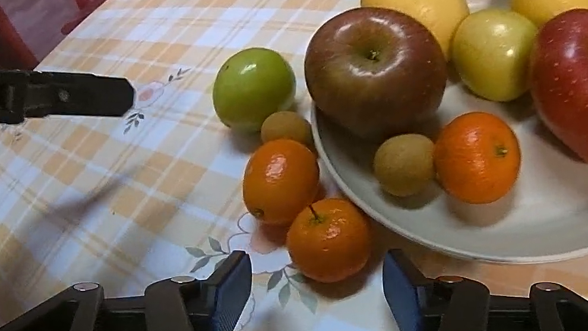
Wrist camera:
Q1. Is the green fruit at 255,84's pixel column index in the image lower than the orange at 477,156's?
A1. yes

Q2. If this photo were rotated a quarter turn clockwise, which part would the plate at 566,207 end up in, top or bottom?
A2. bottom

Q3. To tow the orange at 477,156 farther from the green fruit at 255,84, which way should the robot drag it, left or right?
A3. right

Q4. If the robot collected items in top-down order as shown in the photo, which of the orange at 477,156 or the green fruit at 255,84 would be collected earlier?
A4. the green fruit

